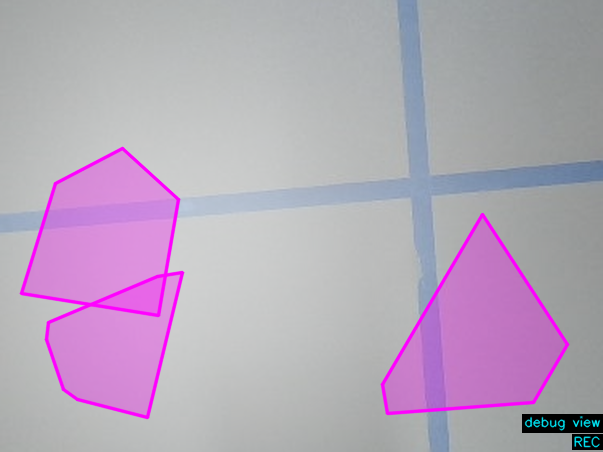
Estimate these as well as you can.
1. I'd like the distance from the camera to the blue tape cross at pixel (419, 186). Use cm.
36.1 centimetres
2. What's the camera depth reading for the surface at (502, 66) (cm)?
35.6 centimetres
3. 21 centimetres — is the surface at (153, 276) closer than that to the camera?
no
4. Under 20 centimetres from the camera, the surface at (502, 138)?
no
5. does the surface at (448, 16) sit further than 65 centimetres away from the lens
no
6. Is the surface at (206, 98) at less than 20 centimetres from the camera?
no
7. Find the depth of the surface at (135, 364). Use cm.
38.7 centimetres
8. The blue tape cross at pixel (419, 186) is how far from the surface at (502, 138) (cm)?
4.7 centimetres
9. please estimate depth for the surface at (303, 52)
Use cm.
37.7 centimetres
